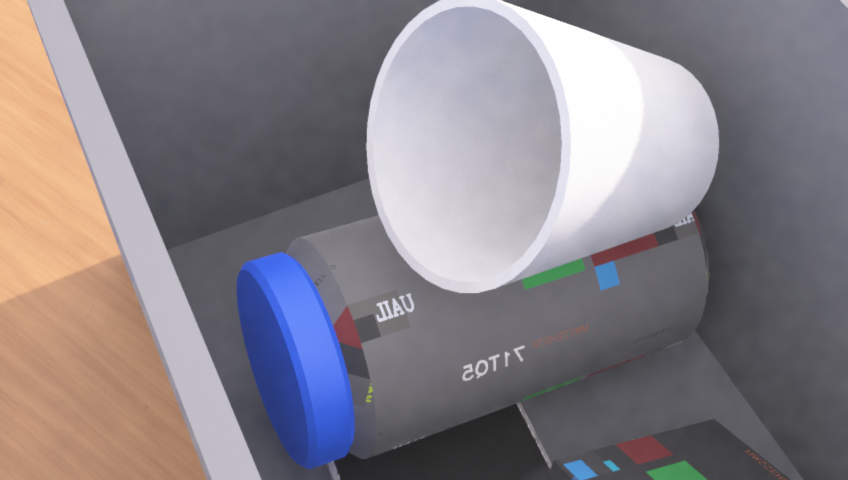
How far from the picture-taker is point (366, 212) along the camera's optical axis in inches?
17.37

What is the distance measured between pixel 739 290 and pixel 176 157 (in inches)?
8.24

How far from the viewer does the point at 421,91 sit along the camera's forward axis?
1.013ft

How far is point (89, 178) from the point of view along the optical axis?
0.453 metres

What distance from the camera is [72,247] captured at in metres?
0.431

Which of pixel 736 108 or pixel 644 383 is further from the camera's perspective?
pixel 644 383

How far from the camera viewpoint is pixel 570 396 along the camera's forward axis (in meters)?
0.393

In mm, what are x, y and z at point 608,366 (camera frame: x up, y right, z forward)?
(-43, 63, 362)

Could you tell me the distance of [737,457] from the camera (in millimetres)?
343

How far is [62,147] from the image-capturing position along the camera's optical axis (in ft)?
1.517

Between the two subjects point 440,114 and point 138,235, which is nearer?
point 138,235

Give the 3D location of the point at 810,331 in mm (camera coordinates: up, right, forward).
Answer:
(-30, 125, 340)

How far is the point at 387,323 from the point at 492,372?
4.0cm

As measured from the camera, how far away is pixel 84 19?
0.325m

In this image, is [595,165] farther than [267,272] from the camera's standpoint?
No

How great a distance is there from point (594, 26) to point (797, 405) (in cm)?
15.7

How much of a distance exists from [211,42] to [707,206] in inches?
7.12

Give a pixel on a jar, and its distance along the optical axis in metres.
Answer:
[438, 349], 0.317 metres
